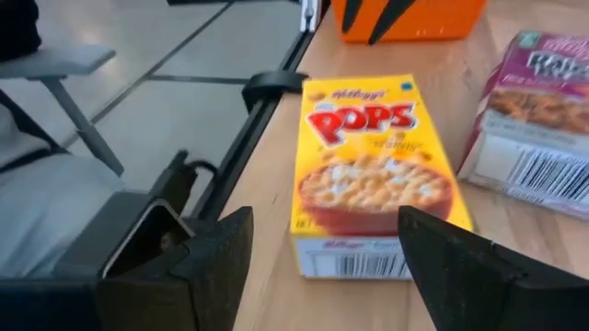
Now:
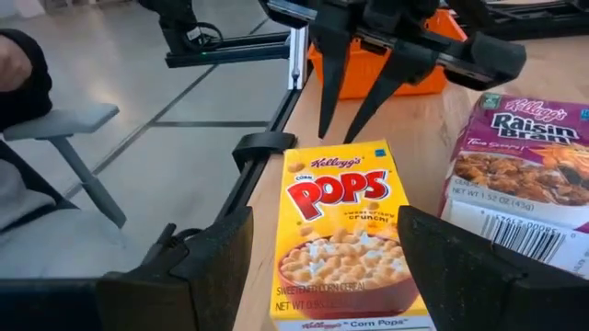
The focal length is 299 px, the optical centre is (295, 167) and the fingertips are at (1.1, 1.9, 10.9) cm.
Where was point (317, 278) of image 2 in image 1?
[341, 199]
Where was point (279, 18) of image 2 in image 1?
out of view
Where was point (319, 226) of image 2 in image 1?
[342, 151]
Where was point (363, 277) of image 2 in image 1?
[389, 200]
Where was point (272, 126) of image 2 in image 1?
[285, 65]
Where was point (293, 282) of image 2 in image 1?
[314, 203]
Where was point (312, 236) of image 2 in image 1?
[335, 160]
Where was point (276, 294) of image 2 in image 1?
[297, 214]
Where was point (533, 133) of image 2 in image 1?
[572, 73]
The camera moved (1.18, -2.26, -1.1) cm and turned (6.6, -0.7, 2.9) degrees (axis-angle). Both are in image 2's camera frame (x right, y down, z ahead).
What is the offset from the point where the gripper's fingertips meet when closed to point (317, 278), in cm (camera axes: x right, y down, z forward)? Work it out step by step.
Match in image 1: (341, 199)
Lens distortion: small
With the camera's turn undone = (341, 199) rotated by (-6.6, 0.7, -2.9) degrees = (348, 232)
Disparity in y = 232 - 278 = -46 px
Pixels from centre = 232 - 167 = 65 px
Depth = (focal length · move down - pixels from centre · move ahead) / disparity = (299 · (-2.26) - 65 · (-1.1)) / (-46) = (-675.74 - (-71.5)) / (-46) = -604.24 / (-46) = 13.1 cm
Right of the camera = (x - centre x) · depth / focal length = (317 - 295) · 13.1 / 299 = 1.0 cm
Down from the camera = (y - centre y) · depth / focal length = (278 - 167) · 13.1 / 299 = 4.9 cm
Offset = (right, down, depth) - fingertips = (1.0, 4.9, 13.1) - (1.1, 1.9, 10.9) = (-0.1, 3.0, 2.2) cm
Would closing now pinch that exact spot? no
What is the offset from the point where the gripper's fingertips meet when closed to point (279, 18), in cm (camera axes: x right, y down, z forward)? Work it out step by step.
Match in image 1: out of view, so can't triangulate
Estimated depth ≈ 24.3 cm
Right of the camera = (x - centre x) · depth / focal length = (279 - 295) · 24.3 / 299 = -1.3 cm
Down from the camera = (y - centre y) · depth / focal length = (18 - 167) · 24.3 / 299 = -12.1 cm
Offset = (right, down, depth) - fingertips = (-1.3, -12.1, 24.3) - (1.1, 1.9, 10.9) = (-2.4, -14.0, 13.4) cm
Would closing now pinch that exact spot? no
